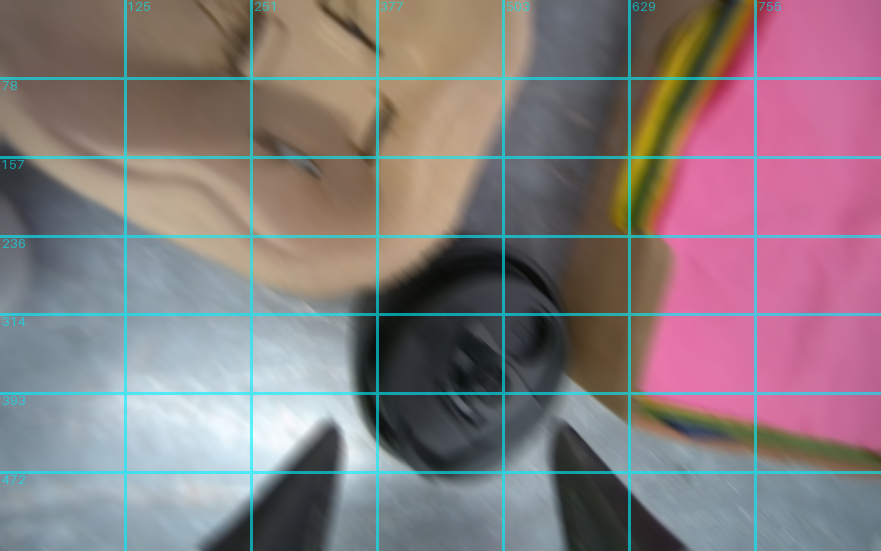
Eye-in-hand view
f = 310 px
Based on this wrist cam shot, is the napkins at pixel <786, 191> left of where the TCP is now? Nope.
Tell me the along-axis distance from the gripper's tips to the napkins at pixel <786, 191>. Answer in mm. 60 millimeters.
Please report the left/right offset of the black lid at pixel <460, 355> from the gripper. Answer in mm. Right: 6 millimeters.
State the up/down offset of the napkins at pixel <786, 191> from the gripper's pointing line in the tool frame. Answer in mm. Up: 57 millimeters.
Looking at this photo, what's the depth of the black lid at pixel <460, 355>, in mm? 102 millimeters.
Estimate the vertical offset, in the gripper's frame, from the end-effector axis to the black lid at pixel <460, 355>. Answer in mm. Up: 17 millimeters.
